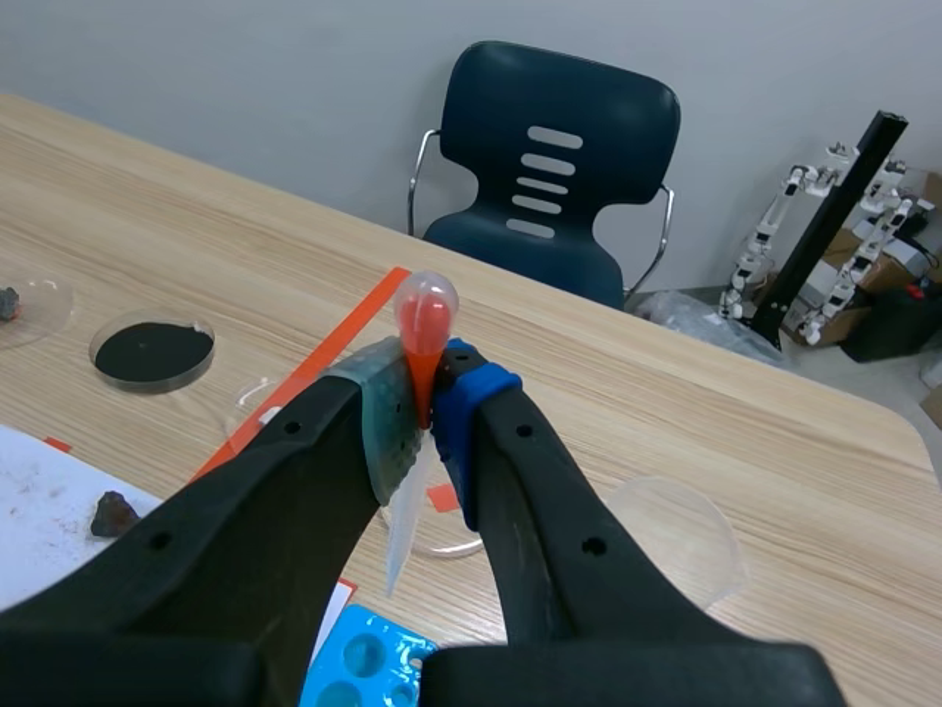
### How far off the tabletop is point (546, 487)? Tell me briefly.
Its height is 29.0 centimeters.

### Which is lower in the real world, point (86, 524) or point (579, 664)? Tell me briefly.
It's point (86, 524).

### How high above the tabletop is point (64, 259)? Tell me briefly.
It's 0.0 centimeters up.

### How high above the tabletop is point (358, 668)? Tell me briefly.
It's 7.2 centimeters up.

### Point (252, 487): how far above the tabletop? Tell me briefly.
Its height is 28.6 centimeters.

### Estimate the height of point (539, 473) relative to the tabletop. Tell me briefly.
Its height is 28.9 centimeters.

